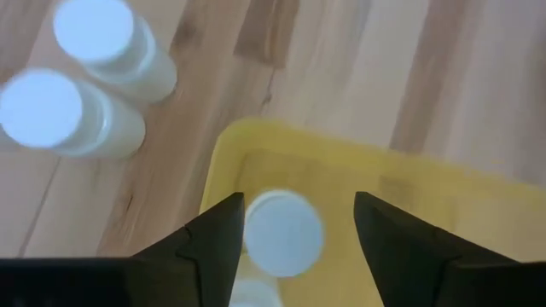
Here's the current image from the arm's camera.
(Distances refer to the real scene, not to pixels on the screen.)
Please estimate how far the spot at (452, 35) lies from the spot at (487, 226). Reply in plain English.
They're about 152 mm apart.
How far away from the viewer does the spot at (114, 93) sit? Reply in plain English.
About 191 mm from the camera.
Is the spot at (268, 232) at a shallower depth than the spot at (487, 226)?
Yes
